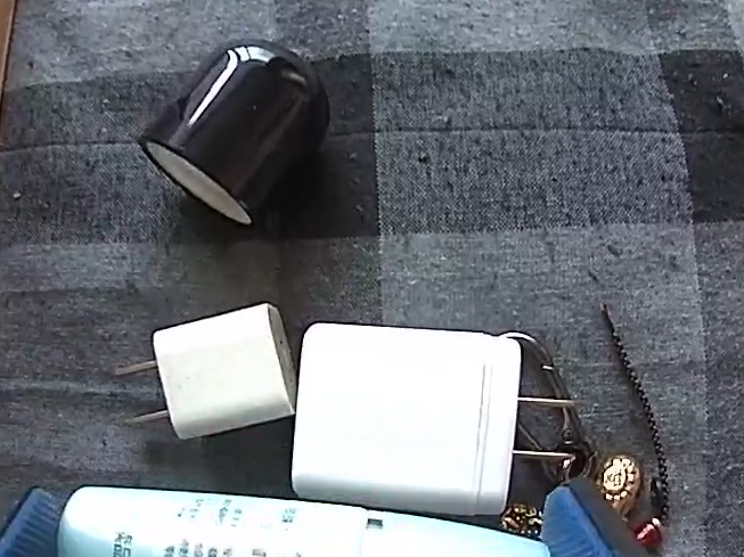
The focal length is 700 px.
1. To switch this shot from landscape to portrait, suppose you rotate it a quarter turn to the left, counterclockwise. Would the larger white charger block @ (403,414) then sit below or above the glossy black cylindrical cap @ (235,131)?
Above.
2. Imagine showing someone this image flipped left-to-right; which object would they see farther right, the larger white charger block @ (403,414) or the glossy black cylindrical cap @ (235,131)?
The glossy black cylindrical cap.
